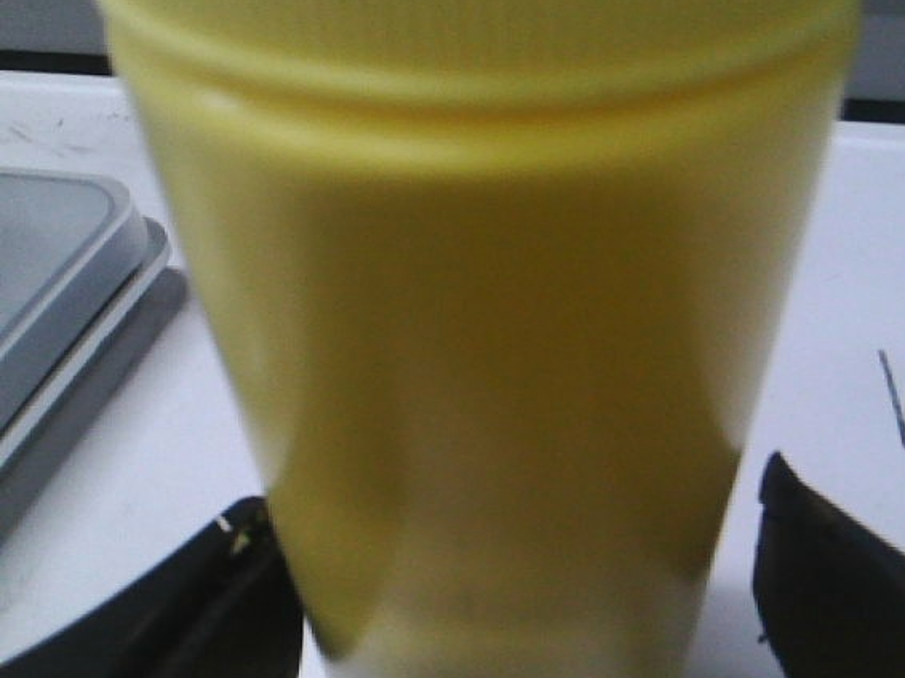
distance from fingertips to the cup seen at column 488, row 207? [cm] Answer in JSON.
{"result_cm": 7.1}
